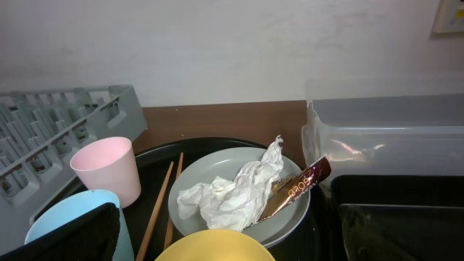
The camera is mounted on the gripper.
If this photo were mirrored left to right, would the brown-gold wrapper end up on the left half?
yes
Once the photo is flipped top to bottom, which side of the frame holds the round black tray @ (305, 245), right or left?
right
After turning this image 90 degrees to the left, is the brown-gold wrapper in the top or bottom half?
top
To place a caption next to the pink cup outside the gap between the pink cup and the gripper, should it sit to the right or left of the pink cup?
left
